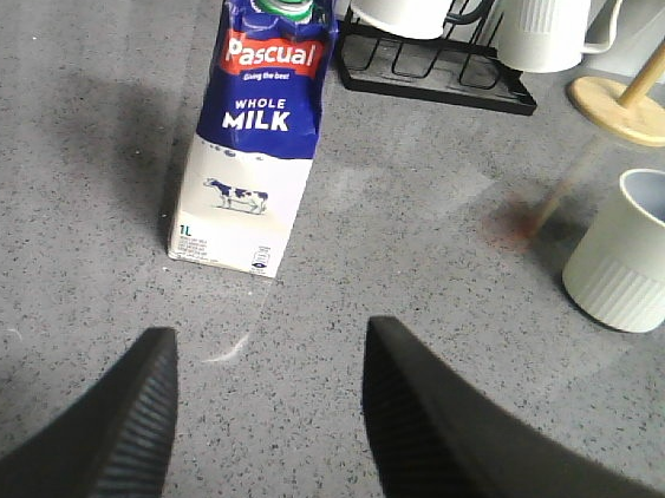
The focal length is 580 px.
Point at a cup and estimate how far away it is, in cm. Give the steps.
Location: (613, 274)
Endpoints: (613, 191), (613, 327)
Apparent size = 327 - 191 = 136 px
Actual size ~ 10.2 cm
Distance from the camera = focal length * actual size / apparent size = 580 * 10.2 / 136 = 43.5 cm
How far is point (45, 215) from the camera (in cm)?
38.3
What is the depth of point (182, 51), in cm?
57.5
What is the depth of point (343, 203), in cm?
47.2
